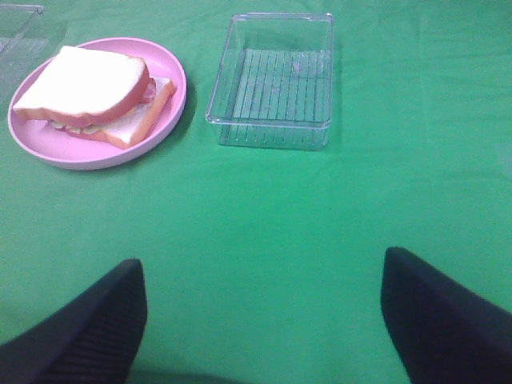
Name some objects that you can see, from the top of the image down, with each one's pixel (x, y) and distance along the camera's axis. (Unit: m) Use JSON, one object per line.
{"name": "sandwich", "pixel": [111, 98], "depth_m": 0.439}
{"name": "pink plate", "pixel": [39, 138], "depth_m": 0.466}

